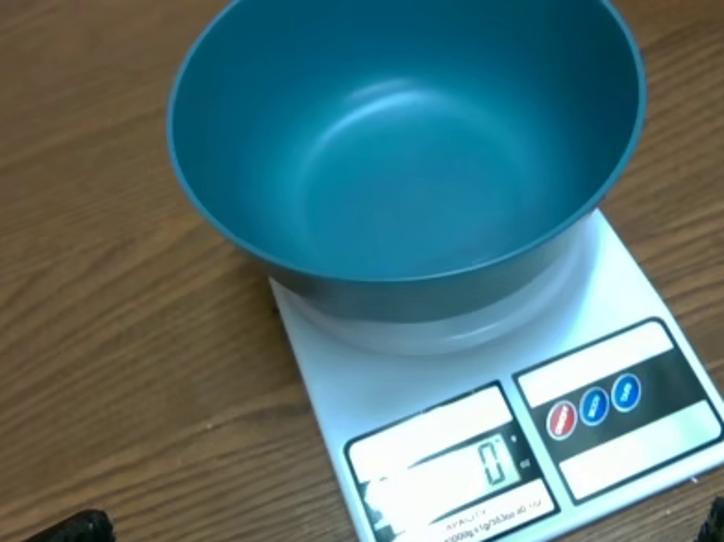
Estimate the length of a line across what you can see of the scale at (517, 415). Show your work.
Real span ≈ 15.0 cm
Edges: (328, 448), (672, 317)
Span in pixels = sqrt((672 - 328)^2 + (448 - 317)^2) = 368 px
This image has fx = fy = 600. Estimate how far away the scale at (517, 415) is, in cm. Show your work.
Depth = focal length * real span / span in pixels = 600 * 15.0 / 368 = 24.5 cm
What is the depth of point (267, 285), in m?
0.298
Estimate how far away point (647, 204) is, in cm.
30.1
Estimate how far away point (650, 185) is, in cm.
30.6
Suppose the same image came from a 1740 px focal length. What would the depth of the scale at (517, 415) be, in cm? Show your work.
Depth = focal length * real span / span in pixels = 1740 * 15.0 / 368 = 70.9 cm
